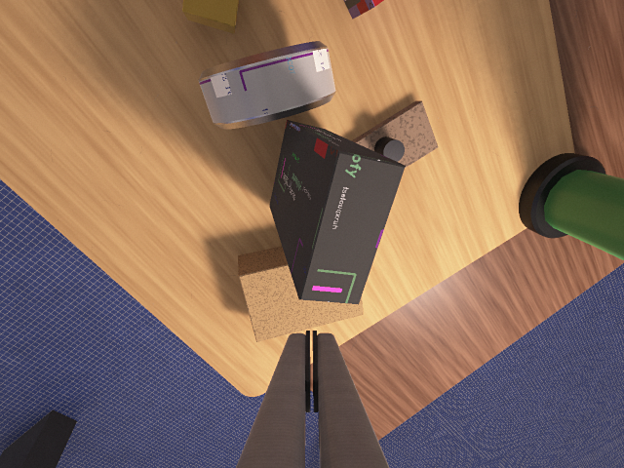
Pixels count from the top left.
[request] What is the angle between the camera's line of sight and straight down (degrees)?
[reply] 27°
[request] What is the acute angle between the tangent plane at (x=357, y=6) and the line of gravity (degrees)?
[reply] 0°
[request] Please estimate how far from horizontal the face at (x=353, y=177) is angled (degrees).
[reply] 0°
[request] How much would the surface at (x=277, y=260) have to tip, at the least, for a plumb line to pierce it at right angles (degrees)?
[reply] 90°
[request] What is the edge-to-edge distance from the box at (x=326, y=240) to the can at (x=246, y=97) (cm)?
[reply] 1.1 cm
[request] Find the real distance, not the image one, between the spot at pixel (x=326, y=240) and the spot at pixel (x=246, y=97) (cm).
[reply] 9.5 cm
